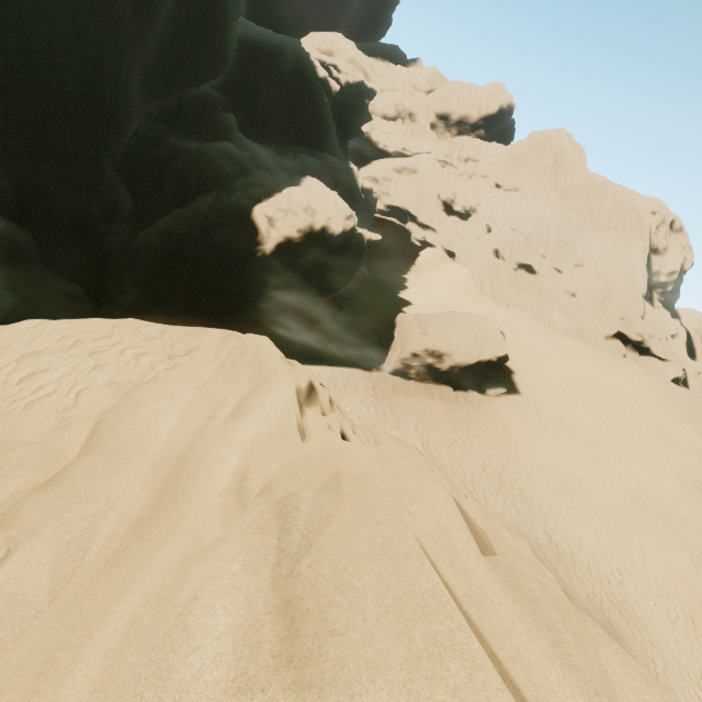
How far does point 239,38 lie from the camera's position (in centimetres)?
3241

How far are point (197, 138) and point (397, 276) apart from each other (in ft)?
101

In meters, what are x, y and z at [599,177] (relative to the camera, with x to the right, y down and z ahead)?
(36.85, -25.79, 52.06)

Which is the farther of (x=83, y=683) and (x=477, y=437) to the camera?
(x=477, y=437)

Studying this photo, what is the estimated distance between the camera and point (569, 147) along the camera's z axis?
5591 centimetres

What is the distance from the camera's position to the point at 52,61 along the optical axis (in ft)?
67.4

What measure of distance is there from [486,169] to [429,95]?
81.6 ft

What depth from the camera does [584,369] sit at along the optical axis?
34344 mm

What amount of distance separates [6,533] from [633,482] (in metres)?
31.0

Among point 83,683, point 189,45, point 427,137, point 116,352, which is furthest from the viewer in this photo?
point 427,137

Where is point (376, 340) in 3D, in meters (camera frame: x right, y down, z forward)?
(2.44, -0.99, 33.28)

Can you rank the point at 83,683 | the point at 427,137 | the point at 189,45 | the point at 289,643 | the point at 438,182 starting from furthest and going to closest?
the point at 427,137
the point at 438,182
the point at 189,45
the point at 83,683
the point at 289,643

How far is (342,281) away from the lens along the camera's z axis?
29375mm

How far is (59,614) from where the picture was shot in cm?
265

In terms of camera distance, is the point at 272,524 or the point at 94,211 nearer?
the point at 272,524

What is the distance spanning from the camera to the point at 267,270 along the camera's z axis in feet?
82.5

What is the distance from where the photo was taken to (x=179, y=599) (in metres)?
2.03

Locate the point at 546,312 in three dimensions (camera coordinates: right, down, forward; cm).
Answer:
(2463, -490, 4416)

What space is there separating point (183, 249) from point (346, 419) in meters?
21.6

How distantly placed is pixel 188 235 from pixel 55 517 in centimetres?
2436

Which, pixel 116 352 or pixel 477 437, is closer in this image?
pixel 116 352

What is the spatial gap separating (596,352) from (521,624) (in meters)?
45.4

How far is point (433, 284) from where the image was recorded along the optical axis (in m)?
52.1
